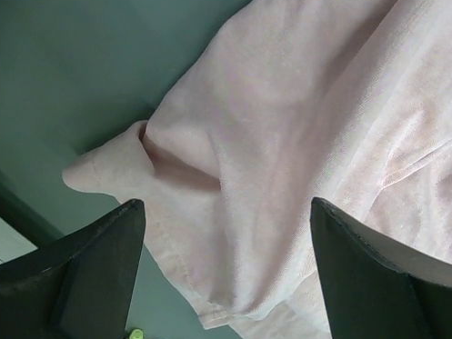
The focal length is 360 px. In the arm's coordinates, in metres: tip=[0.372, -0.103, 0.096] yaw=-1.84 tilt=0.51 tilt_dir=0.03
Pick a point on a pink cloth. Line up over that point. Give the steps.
Pink cloth: at (353, 90)
Going straight down, the gripper lands at: (242, 160)
Gap right in the picture ~ 0.054 m
Gap up in the picture ~ 0.041 m
Picture right, in the arm's axes = (cos(yaw), sin(yaw)) = (cos(-1.84), sin(-1.84)) = (-0.266, -0.964)
Picture up, in the arm's axes = (-sin(yaw), cos(yaw)) = (0.964, -0.266)
Move = gap right * picture right + gap up * picture up = 0.054 * (-0.266, -0.964) + 0.041 * (0.964, -0.266) = (0.025, -0.063) m
Target = tip + move = (0.372, -0.103) + (0.025, -0.063) = (0.397, -0.166) m
Length of the move = sqrt(0.025**2 + (-0.063)**2) = 0.068 m
Already lined up (within 0.02 m)? 0.068 >= 0.02, so no
